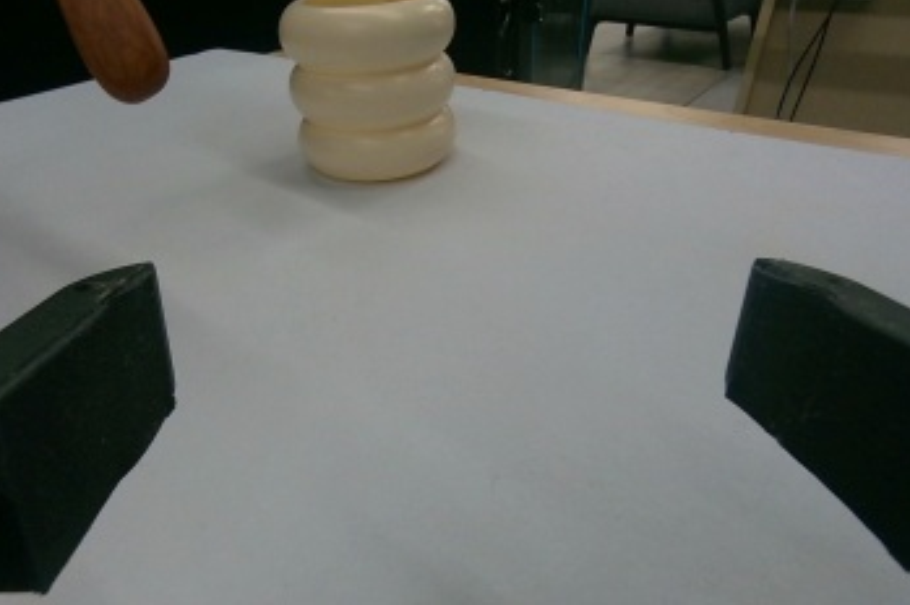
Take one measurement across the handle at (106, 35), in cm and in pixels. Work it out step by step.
Actual size ~ 2.8 cm
Edge pixels: (80, 47), (149, 16)
Apparent size = sqrt((149 - 80)**2 + (47 - 16)**2) = 76 px
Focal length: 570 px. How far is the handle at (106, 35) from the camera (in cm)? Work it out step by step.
Depth = focal length * actual size / apparent size = 570 * 2.8 / 76 = 21.0 cm
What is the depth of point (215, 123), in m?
0.469
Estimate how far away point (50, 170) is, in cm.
40.5
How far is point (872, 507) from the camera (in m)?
0.070
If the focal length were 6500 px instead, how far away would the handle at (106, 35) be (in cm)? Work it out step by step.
Depth = focal length * actual size / apparent size = 6500 * 2.8 / 76 = 239.5 cm
